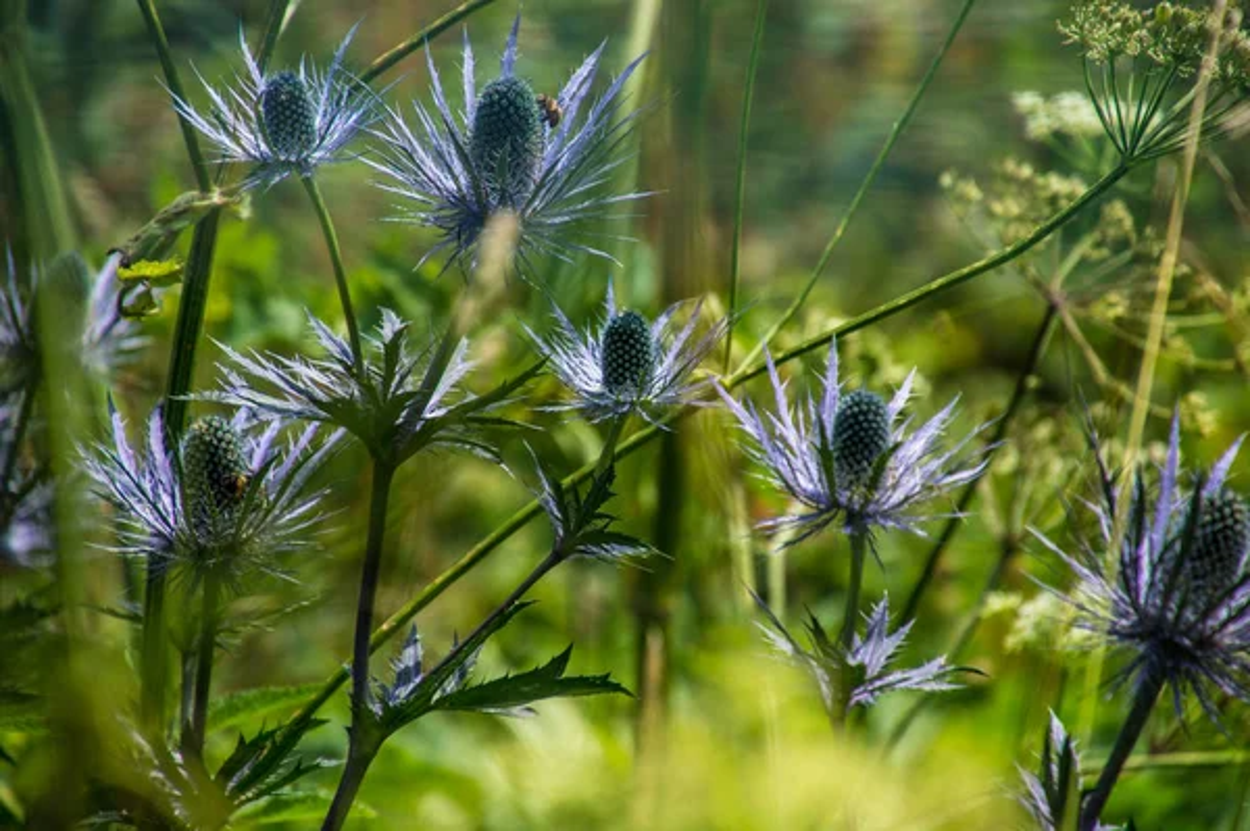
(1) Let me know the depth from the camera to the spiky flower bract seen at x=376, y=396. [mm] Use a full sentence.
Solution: Measured from the camera, the spiky flower bract seen at x=376, y=396 is 562 millimetres away.
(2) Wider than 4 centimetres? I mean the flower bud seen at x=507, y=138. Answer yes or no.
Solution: no
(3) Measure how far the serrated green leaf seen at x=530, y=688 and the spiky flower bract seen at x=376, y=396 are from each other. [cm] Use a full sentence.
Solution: From the serrated green leaf seen at x=530, y=688 to the spiky flower bract seen at x=376, y=396 it is 9.4 centimetres.
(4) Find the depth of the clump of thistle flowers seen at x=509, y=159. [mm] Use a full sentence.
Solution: From where the picture was taken, the clump of thistle flowers seen at x=509, y=159 is about 578 millimetres away.
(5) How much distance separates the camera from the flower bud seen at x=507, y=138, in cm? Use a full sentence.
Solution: The camera is separated from the flower bud seen at x=507, y=138 by 57.5 centimetres.
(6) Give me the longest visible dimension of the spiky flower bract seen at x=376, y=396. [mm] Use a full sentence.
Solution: In the real world, the longest dimension of the spiky flower bract seen at x=376, y=396 is about 80 millimetres.
